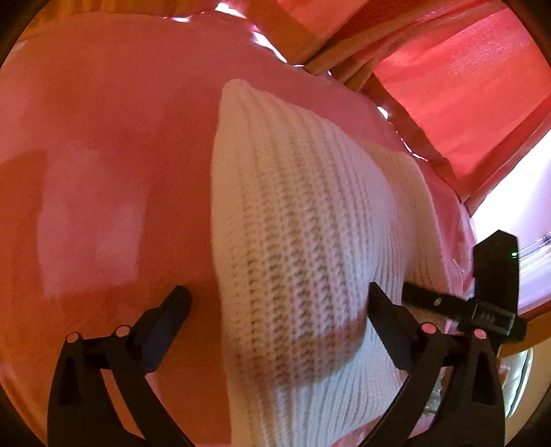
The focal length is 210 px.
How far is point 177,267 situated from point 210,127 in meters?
0.113

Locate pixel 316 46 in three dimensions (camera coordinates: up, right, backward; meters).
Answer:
(0.294, 0.069, -0.252)

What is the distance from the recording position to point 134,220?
0.098 metres

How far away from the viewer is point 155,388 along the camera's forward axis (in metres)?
0.075

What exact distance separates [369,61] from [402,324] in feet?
1.517

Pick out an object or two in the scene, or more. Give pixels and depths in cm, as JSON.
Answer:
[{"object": "white knit garment", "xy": [296, 241], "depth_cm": 9.6}, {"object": "pink bedcover", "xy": [103, 172], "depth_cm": 9.4}]

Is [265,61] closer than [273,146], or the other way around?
[273,146]

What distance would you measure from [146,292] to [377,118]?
53.8cm

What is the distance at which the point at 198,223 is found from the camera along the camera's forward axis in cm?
11.9

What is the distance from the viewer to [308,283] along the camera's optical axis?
0.303ft

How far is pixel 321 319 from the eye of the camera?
90 millimetres

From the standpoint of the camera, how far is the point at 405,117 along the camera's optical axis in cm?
44.1

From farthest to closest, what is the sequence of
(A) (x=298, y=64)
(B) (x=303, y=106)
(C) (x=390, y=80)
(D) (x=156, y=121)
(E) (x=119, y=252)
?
(C) (x=390, y=80), (A) (x=298, y=64), (B) (x=303, y=106), (D) (x=156, y=121), (E) (x=119, y=252)

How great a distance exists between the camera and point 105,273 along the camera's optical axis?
0.260ft

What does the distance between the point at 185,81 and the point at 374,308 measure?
9.43 inches

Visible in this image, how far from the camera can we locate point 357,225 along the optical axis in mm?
111

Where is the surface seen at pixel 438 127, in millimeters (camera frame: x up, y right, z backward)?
(273, 458, -412)

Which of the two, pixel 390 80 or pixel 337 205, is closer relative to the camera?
pixel 337 205
